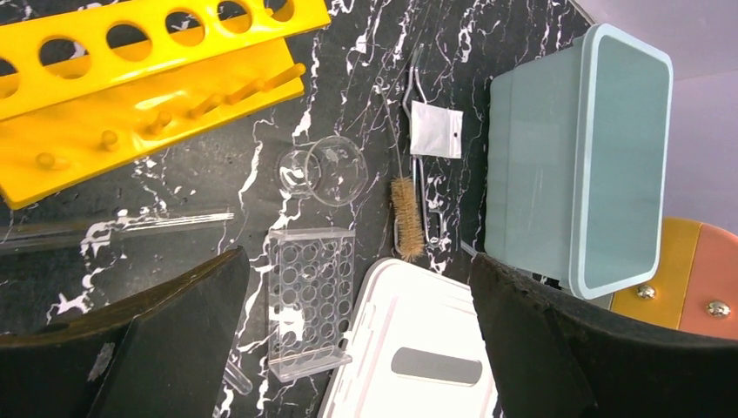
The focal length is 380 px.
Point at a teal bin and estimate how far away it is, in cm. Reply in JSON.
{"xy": [580, 108], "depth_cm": 37.8}
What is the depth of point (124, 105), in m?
0.268
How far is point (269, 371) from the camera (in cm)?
36.3
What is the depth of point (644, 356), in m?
0.057
